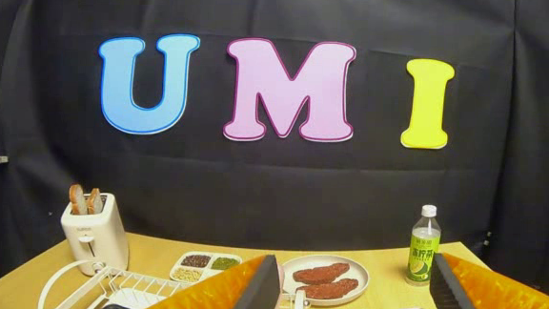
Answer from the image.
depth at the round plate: 62.8 cm
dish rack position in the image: (124, 291)
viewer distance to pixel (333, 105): 81.5 cm
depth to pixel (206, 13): 78.0 cm
